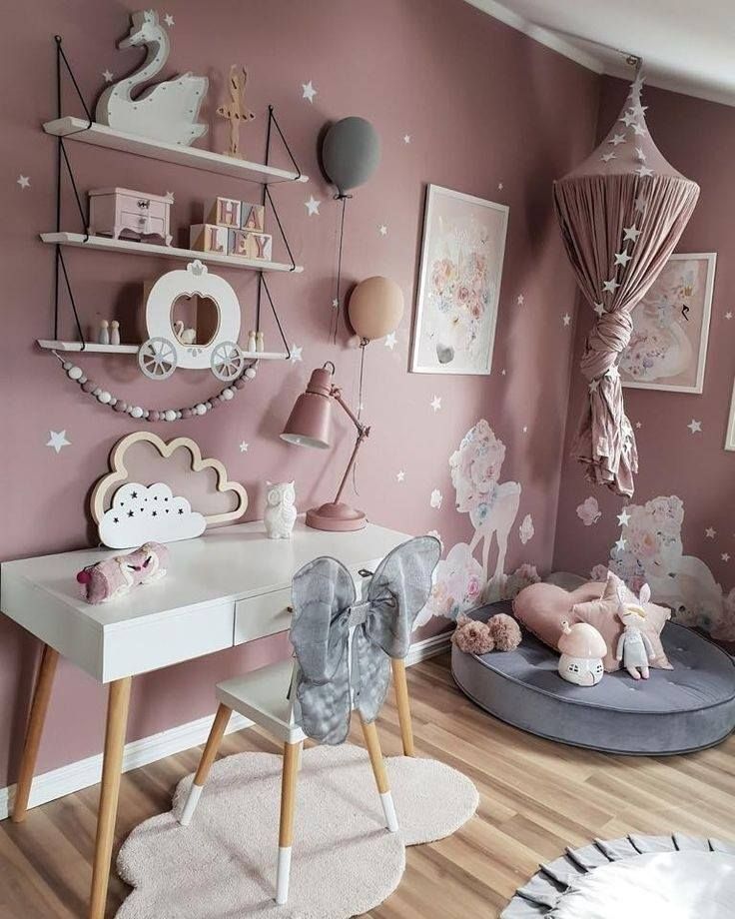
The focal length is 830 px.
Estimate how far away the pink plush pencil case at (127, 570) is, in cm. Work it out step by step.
Opposite edges: (81, 589), (166, 552)
Real size ≈ 20.9 cm
Size in the image = √((166 - 81)² + (589 - 552)²) = 93 px
Distance = focal length × real size / size in the image = 830 × 20.9 / 93 = 186.5 cm
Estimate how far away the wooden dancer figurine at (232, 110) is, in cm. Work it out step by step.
Opposite edges: (226, 73), (240, 153)
Real size ≈ 22.2 cm
Size in the image = √((240 - 226)² + (153 - 73)²) = 81 px
Distance = focal length × real size / size in the image = 830 × 22.2 / 81 = 227.5 cm
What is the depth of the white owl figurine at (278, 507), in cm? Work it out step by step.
Opposite edges: (280, 482), (280, 539)
Real size ≈ 16.9 cm
Size in the image = 539 - 482 = 57 px
Distance = focal length × real size / size in the image = 830 × 16.9 / 57 = 246.1 cm
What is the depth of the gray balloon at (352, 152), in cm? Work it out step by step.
Opposite edges: (348, 116), (348, 195)
Real size ≈ 24.4 cm
Size in the image = 195 - 116 = 79 px
Distance = focal length × real size / size in the image = 830 × 24.4 / 79 = 256.4 cm
